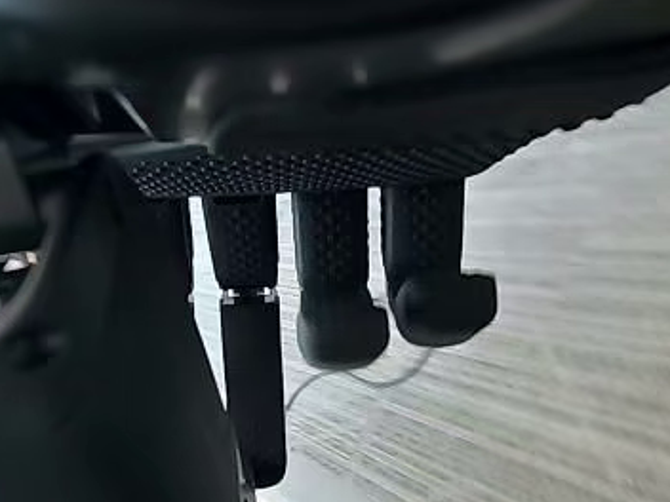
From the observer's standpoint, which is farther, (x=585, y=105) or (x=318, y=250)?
(x=318, y=250)

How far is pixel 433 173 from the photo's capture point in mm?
103

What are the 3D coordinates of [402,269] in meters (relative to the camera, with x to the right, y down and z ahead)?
(0.015, 0.004, 0.125)

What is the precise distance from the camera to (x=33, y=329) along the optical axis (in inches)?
1.79

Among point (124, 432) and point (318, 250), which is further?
point (318, 250)

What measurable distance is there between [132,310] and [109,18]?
26 millimetres

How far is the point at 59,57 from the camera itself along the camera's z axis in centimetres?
4.7

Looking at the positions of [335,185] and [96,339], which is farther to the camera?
[335,185]

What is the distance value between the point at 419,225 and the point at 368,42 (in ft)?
0.236

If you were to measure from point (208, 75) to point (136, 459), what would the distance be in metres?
0.037

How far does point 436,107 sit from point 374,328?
89 mm

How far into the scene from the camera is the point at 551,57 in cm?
5.6

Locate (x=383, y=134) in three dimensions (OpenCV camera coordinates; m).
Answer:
(0.005, -0.012, 0.061)

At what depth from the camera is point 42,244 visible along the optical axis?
5.0cm

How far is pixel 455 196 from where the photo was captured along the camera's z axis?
12.1cm

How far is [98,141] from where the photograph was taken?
0.211ft

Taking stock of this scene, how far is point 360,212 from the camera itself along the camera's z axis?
13.1 centimetres

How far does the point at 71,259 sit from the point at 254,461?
0.096 meters

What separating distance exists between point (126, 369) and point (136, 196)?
21 millimetres

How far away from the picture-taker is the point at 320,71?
52 millimetres

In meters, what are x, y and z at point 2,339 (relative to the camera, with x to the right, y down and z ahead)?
(-0.027, 0.007, 0.044)
